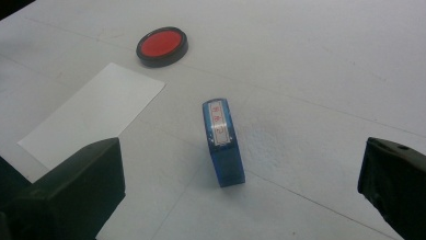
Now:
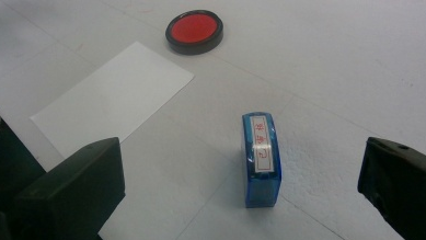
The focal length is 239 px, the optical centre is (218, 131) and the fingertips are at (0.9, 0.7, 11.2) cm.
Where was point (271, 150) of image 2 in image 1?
[226, 125]
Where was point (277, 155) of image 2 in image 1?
[232, 128]
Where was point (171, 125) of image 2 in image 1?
[148, 129]
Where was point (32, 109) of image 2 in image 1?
[18, 135]
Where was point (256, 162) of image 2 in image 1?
[215, 138]
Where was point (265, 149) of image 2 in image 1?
[222, 125]
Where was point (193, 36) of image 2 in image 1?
[161, 50]
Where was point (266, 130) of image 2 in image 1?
[221, 111]
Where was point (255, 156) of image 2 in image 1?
[214, 133]
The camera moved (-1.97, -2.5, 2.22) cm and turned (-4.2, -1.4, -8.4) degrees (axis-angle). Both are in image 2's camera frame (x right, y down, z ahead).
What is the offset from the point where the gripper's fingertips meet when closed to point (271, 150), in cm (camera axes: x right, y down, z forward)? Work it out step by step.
Same point in image 1: (226, 125)
Lens distortion: small
With the camera's turn undone = (226, 125) rotated by (4.2, 1.4, 8.4) degrees = (234, 109)
Disparity in y = 109 − 150 = -41 px
Pixels from centre = 109 − 131 = -22 px
Depth = (focal length × move down − pixels from centre × move ahead) ÷ disparity = (239 × (-2.5) − (-22) × 2.22) ÷ (-41) = (-597.5 − (-48.84)) ÷ (-41) = -548.66 ÷ (-41) = 13.4 cm
Right of the camera = (x − centre x) × depth ÷ focal length = (271 − 218) × 13.4 ÷ 239 = 3.0 cm
Down from the camera = (y − centre y) × depth ÷ focal length = (150 − 131) × 13.4 ÷ 239 = 1.1 cm
From the fingertips = (right, down, depth) − fingertips = (3.0, 1.1, 13.4) − (0.9, 0.7, 11.2) = (2.1, 0.4, 2.2) cm
Would the fingertips close on that exact spot? no
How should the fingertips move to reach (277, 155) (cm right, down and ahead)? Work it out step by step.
Same point in image 1: (232, 128)
Lens distortion: small
With the camera's turn undone = (232, 128) rotated by (4.2, 1.4, 8.4) degrees = (239, 113)
Disparity in y = 113 − 155 = -42 px
Pixels from centre = 113 − 131 = -18 px
Depth = (focal length × move down − pixels from centre × move ahead) ÷ disparity = (239 × (-2.5) − (-18) × 2.22) ÷ (-42) = (-597.5 − (-39.96)) ÷ (-42) = -557.54 ÷ (-42) = 13.3 cm
Right of the camera = (x − centre x) × depth ÷ focal length = (277 − 218) × 13.3 ÷ 239 = 3.3 cm
Down from the camera = (y − centre y) × depth ÷ focal length = (155 − 131) × 13.3 ÷ 239 = 1.3 cm
From the fingertips = (right, down, depth) − fingertips = (3.3, 1.3, 13.3) − (0.9, 0.7, 11.2) = (2.4, 0.6, 2.1) cm
Would the fingertips close on that exact spot? no
